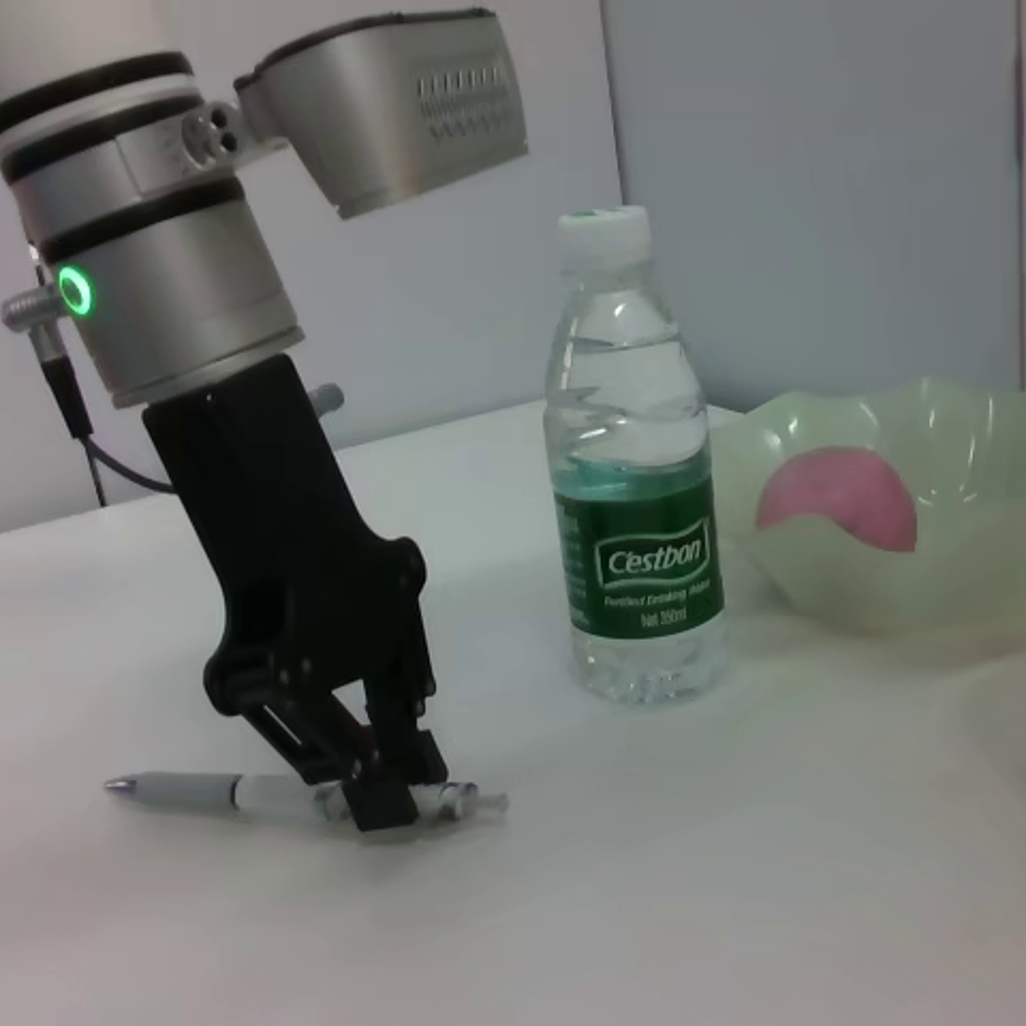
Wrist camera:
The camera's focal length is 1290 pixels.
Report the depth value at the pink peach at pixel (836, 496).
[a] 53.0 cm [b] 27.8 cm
a

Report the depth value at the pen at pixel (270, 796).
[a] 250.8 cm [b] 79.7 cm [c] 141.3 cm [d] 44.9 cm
d

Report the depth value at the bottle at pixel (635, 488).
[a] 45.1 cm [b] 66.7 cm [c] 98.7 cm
a

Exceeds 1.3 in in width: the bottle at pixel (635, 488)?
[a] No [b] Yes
b

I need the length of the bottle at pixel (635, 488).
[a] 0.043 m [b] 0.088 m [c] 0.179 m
c

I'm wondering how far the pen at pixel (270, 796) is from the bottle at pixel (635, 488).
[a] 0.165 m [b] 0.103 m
a

